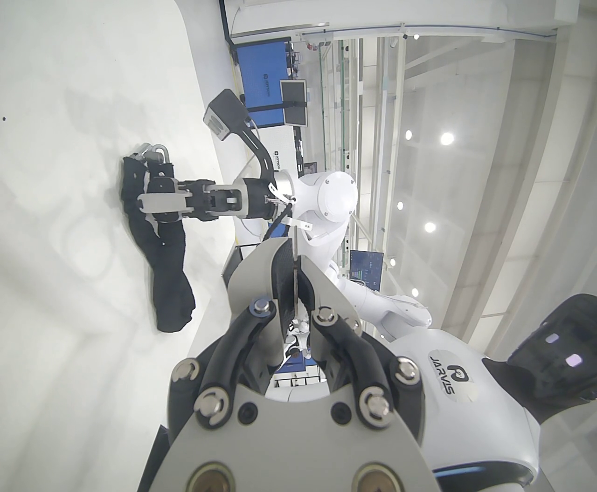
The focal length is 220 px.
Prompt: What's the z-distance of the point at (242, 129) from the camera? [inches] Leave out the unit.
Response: 10.0

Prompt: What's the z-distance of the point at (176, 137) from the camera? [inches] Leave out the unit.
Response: 16.4

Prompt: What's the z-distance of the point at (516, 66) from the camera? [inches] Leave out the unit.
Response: 102.0

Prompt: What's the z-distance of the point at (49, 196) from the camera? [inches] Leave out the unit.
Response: 7.1

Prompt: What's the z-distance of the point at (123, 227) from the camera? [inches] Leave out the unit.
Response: 10.5

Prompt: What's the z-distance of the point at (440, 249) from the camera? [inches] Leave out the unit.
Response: 164.6

